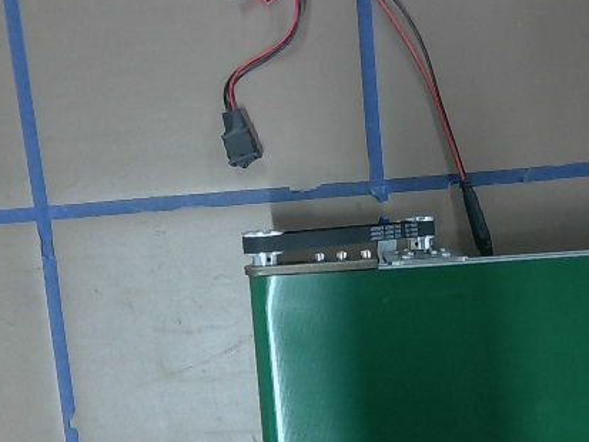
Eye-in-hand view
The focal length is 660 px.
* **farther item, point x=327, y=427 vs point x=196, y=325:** point x=196, y=325
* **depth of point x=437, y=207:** 465 millimeters
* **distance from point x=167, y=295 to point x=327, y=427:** 154 millimeters
